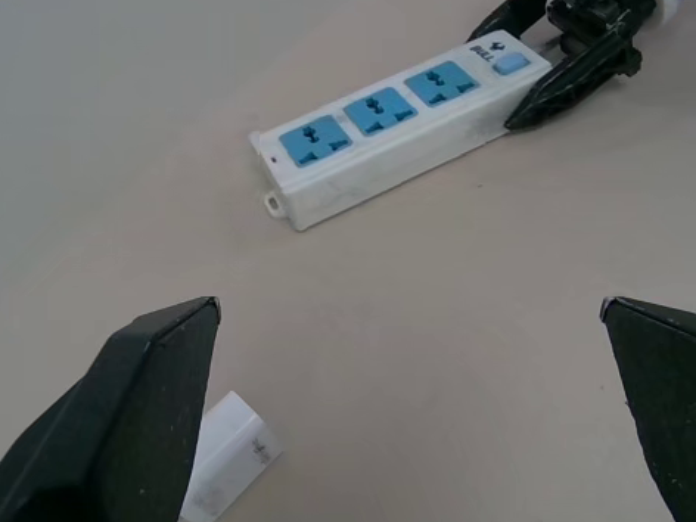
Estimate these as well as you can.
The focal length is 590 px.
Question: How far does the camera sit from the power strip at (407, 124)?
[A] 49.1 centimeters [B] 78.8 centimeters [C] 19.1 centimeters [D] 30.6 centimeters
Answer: [D] 30.6 centimeters

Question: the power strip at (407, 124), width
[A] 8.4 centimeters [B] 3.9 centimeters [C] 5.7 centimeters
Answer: [C] 5.7 centimeters

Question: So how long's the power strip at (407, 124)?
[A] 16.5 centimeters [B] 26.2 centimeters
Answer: [A] 16.5 centimeters

